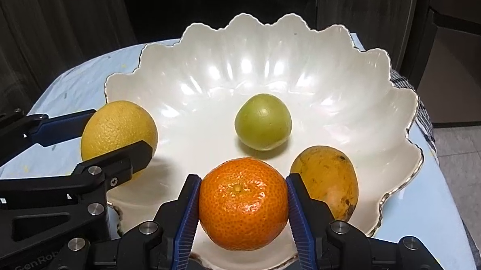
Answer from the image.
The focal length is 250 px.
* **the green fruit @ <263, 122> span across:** 4.5 cm.
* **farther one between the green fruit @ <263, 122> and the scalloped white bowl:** The scalloped white bowl.
